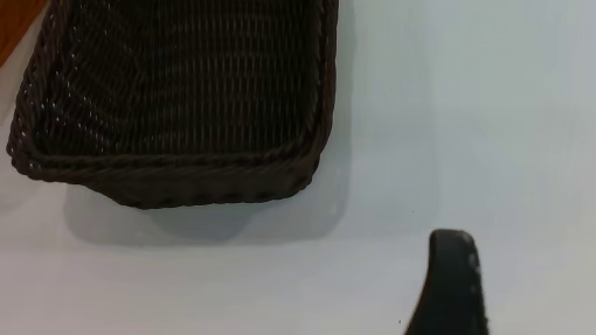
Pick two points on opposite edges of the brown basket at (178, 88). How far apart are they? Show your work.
Actual span ≈ 20.0 cm
Edges: (44, 23), (334, 40)
Span in the image = √((334 − 44)² + (40 − 23)²) = 290 px
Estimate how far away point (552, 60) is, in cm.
56.1
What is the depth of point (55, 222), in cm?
49.2
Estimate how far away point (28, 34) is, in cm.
59.3
